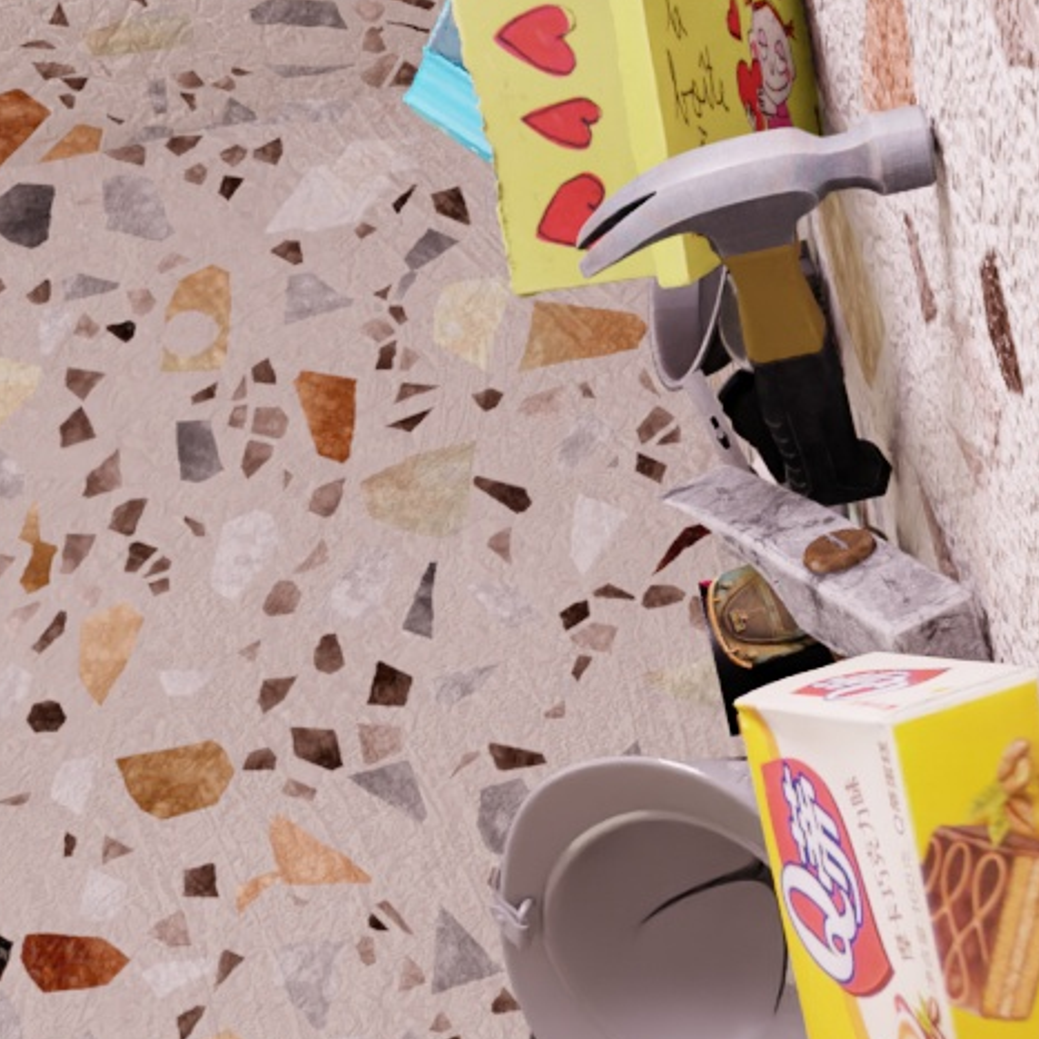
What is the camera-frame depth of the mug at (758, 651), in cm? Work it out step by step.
Edge pixels: (702, 581), (779, 680)
True size across the line of sight ≈ 6.4 cm
Apparent size = √((779 − 702)² + (680 − 581)²) = 125 px
Focal length ≈ 2040 px
Depth = focal length × true size ÷ apparent size = 2040 × 6.4 ÷ 125 = 104.4 cm
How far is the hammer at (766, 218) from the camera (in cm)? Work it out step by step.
Edge pixels: (798, 129), (801, 496)
True size across the line of sight ≈ 14.1 cm
Apparent size = √((801 − 798)² + (496 − 129)²) = 367 px
Depth = focal length × true size ÷ apparent size = 2040 × 14.1 ÷ 367 = 78.4 cm
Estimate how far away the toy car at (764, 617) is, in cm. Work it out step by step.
Edge pixels: (705, 621), (878, 546)
True size across the line of sight ≈ 8.8 cm
Apparent size = √((878 − 705)² + (621 − 546)²) = 189 px
Depth = focal length × true size ÷ apparent size = 2040 × 8.8 ÷ 189 = 95.0 cm
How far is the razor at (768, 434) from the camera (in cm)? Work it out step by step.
Edge pixels: (723, 385), (847, 503)
True size across the line of sight ≈ 10.1 cm
Apparent size = √((847 − 723)² + (503 − 385)²) = 171 px
Depth = focal length × true size ÷ apparent size = 2040 × 10.1 ÷ 171 = 120.5 cm
